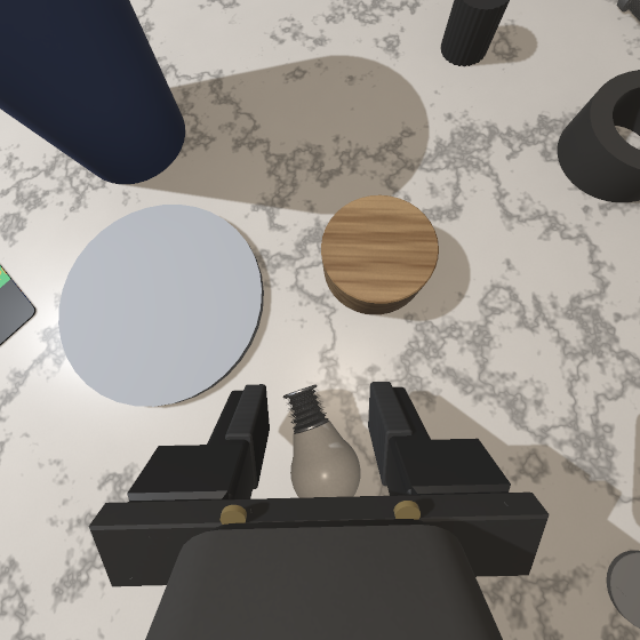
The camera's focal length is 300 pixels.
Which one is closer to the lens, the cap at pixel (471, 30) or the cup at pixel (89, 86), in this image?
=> The cup
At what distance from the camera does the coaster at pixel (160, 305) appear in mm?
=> Roughly 133 mm
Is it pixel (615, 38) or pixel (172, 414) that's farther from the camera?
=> Pixel (615, 38)
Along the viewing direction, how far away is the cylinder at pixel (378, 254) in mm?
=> Roughly 114 mm
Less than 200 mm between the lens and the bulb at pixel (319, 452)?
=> Yes
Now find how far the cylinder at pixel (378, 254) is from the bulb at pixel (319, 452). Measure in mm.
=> Roughly 73 mm
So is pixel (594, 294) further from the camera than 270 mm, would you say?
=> No
